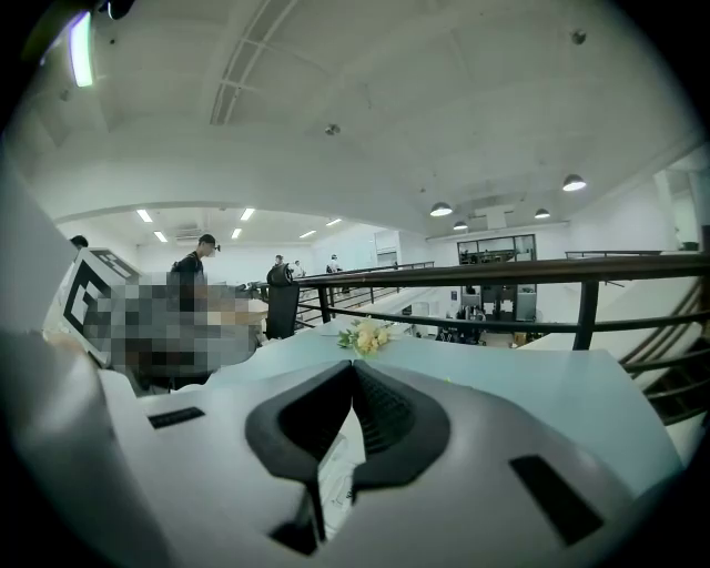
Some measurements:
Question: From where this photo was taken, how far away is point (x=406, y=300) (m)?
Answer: 4.815 m

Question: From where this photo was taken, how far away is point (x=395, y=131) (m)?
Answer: 2.418 m

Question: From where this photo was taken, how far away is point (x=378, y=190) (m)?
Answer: 3.775 m

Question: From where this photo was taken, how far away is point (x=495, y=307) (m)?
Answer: 5.689 m

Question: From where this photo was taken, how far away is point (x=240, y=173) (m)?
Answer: 1.835 m

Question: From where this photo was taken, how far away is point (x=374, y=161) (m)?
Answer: 3.216 m

